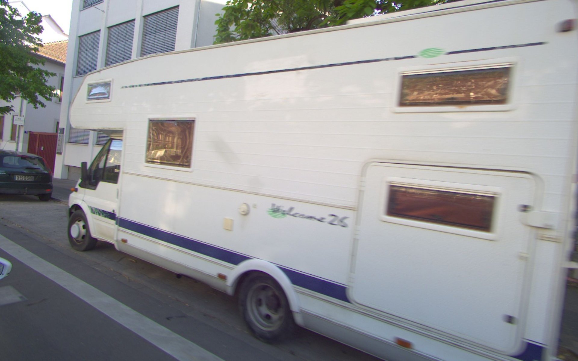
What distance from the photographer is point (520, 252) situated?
182 cm

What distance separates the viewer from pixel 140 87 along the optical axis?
3.84m

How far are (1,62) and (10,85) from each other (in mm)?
1488

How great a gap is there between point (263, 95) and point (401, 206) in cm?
161

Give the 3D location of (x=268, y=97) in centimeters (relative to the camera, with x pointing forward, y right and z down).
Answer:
(284, -21, -84)

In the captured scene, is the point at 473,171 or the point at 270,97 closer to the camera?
the point at 473,171

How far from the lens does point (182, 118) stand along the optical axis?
3.47 m

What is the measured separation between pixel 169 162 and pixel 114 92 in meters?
1.57

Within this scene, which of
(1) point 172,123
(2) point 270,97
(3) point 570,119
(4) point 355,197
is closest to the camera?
(3) point 570,119

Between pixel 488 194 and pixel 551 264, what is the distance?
0.50 meters

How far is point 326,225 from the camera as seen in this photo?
2.49 meters

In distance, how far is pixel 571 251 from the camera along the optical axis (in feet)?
5.60

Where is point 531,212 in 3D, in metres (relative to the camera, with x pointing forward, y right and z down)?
(1.77, 1.44, 0.14)

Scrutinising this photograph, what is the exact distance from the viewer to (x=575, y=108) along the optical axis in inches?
67.7

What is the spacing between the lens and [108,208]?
4451 mm

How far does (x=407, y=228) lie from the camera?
2.16 meters

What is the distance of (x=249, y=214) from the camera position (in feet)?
9.51

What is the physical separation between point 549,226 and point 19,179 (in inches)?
443

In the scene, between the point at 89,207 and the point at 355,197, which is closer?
the point at 355,197

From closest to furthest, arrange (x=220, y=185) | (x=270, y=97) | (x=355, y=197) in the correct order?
(x=355, y=197), (x=270, y=97), (x=220, y=185)

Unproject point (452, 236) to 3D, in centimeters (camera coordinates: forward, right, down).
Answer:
(202, 111, 31)

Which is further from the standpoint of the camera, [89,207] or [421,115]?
[89,207]

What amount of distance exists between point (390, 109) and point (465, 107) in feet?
1.63
